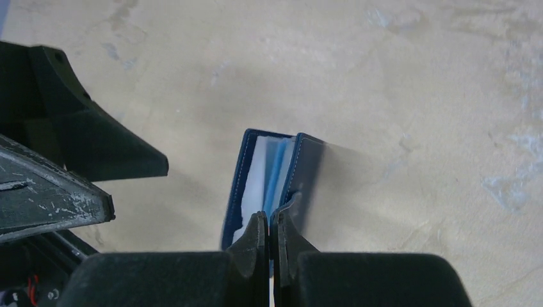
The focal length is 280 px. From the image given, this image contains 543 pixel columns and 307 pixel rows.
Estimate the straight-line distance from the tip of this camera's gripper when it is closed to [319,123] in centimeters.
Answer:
13.3

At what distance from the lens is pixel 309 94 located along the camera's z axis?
0.872 ft

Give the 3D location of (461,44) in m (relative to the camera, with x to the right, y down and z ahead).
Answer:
(0.148, -0.090, 0.220)

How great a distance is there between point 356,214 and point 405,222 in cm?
4.0

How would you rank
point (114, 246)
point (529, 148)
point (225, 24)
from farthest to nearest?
point (114, 246) → point (225, 24) → point (529, 148)

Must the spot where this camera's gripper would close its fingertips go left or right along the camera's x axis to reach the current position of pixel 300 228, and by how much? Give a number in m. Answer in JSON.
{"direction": "right", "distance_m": 0.025}

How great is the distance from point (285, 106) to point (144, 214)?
8.64 inches

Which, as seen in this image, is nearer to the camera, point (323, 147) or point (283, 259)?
point (283, 259)

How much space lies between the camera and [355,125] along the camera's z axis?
24.8 centimetres

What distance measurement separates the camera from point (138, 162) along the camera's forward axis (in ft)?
0.661

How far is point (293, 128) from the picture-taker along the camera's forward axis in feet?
0.886

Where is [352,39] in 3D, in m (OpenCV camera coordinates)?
(0.069, -0.107, 0.252)

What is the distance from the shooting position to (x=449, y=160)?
0.721 ft

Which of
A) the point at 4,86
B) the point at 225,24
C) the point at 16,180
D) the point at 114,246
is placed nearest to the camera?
the point at 16,180

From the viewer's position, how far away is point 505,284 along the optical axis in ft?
0.666

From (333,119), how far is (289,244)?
181 millimetres

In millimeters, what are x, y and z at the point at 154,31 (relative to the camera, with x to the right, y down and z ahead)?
(-153, -157, 344)

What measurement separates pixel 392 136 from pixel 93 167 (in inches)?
9.33

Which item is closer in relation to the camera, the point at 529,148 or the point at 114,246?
the point at 529,148

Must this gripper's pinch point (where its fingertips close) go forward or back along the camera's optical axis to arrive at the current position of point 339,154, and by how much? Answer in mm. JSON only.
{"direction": "forward", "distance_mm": 105}

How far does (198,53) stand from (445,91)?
253 mm

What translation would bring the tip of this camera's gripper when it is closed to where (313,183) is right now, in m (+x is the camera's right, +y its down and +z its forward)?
(0.036, -0.002, 0.113)

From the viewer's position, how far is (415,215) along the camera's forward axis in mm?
227

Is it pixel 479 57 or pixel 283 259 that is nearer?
pixel 283 259

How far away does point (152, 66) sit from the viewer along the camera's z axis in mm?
343

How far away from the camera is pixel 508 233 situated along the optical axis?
0.667ft

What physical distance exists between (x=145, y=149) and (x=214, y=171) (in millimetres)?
108
